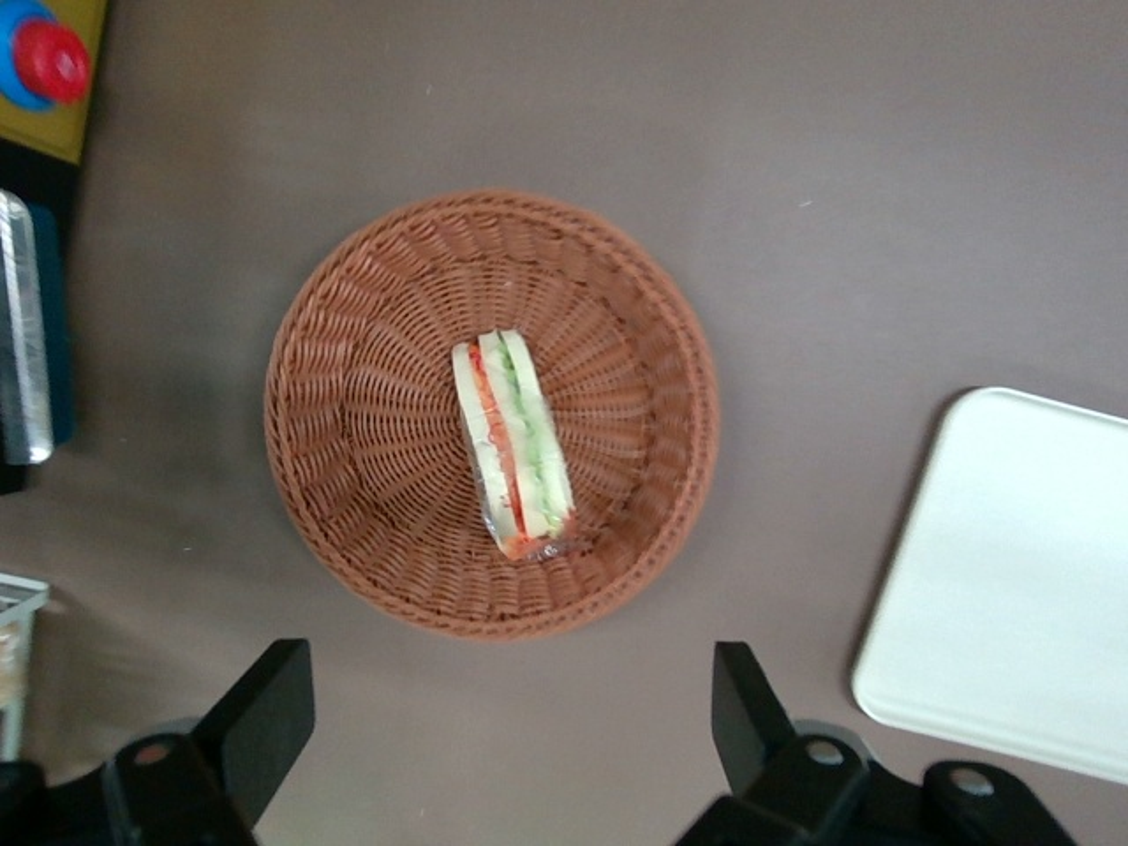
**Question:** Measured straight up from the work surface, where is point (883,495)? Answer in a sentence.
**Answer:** Its height is 0.0 inches.

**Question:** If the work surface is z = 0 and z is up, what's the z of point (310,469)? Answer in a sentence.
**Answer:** It's 1.4 inches up.

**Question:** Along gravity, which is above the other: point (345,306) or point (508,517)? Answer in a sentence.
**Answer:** It's point (508,517).

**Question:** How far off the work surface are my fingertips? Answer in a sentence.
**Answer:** The drop is 13.3 inches.

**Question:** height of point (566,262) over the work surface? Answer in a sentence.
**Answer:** Its height is 1.0 inches.

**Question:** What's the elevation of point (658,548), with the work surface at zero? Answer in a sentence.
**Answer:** It's 2.2 inches up.

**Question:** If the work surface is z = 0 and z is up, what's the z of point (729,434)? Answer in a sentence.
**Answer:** It's 0.0 inches up.

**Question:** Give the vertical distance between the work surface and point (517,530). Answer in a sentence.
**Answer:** It's 4.2 inches up.

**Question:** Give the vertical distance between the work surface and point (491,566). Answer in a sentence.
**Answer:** It's 0.7 inches up.

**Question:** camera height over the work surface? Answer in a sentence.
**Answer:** The camera is at 19.3 inches.

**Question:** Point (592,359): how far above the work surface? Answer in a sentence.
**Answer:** It's 0.6 inches up.

